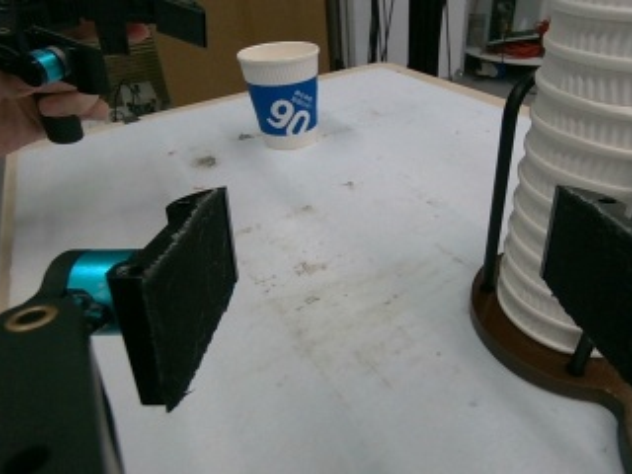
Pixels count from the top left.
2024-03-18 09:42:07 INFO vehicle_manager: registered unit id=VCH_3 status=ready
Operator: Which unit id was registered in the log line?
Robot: VCH_3
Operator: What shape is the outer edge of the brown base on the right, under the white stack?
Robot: Rounded, curved
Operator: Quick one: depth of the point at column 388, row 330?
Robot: 23.8 cm.
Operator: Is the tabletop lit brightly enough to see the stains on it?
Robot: Yes, the tabletop is lit well enough for its stains to be clearly visible.
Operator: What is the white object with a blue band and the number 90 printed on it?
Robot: It is a disposable cup.
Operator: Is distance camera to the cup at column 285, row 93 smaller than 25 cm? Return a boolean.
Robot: False
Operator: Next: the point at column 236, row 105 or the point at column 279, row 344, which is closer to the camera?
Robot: The point at column 279, row 344.
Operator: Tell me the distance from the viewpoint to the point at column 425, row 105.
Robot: 52.5 cm.
